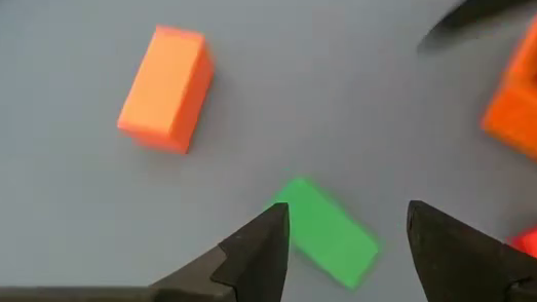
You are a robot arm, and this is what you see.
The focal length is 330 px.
Compute the real length of the green block.
A) 6.0 centimetres
B) 3.2 centimetres
C) 20.6 centimetres
D) 11.1 centimetres
=> A
